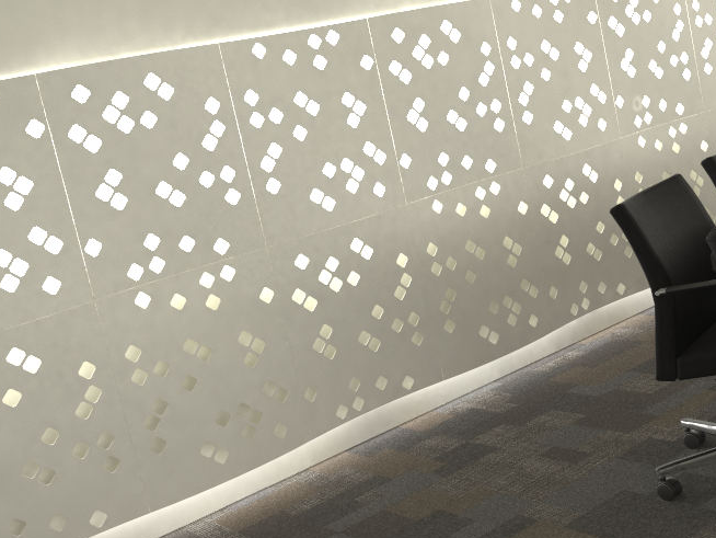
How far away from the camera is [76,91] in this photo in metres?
2.76

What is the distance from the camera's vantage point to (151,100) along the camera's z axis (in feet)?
9.26

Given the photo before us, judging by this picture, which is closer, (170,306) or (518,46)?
(170,306)

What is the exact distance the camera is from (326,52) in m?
3.23

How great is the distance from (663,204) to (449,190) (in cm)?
111

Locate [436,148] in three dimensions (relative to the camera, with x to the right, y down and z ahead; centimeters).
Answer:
(28, -43, 351)

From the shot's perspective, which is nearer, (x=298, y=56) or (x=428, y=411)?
(x=298, y=56)

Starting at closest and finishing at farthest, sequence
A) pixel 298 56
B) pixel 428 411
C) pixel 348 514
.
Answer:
pixel 348 514 < pixel 298 56 < pixel 428 411

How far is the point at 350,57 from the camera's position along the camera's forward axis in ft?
10.8

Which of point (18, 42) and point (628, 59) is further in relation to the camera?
point (628, 59)

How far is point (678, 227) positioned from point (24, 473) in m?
1.89

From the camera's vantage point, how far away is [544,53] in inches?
151

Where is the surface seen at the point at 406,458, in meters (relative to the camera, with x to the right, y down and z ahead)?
(0.15, 0.61, 3.13)

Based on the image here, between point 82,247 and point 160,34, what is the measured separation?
71 centimetres

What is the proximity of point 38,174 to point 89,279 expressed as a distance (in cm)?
33

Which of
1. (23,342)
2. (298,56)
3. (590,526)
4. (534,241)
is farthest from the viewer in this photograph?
(534,241)

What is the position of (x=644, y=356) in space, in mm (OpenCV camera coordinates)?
(1053, 323, 3656)

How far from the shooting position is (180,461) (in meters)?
2.88

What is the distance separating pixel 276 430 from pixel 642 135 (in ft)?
6.94

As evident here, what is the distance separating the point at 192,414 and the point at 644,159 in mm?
2336

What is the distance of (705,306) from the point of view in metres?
2.58

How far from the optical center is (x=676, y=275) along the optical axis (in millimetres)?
2422

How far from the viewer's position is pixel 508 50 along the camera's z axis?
12.2 feet
